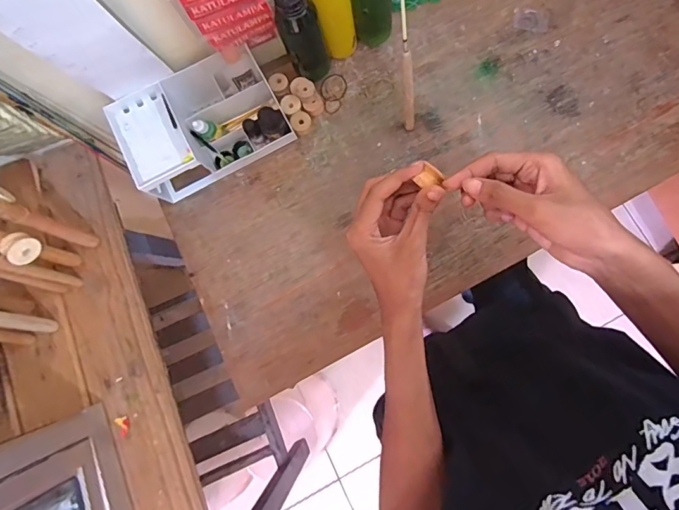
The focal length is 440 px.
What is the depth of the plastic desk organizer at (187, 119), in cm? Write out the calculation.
Opposite edges: (126, 165), (272, 91)
True size: about 25.9 cm
Apparent size = sqrt((272 - 126)^2 + (165 - 91)^2) = 164 px
Depth = focal length * true size / apparent size = 440 * 25.9 / 164 = 69.5 cm
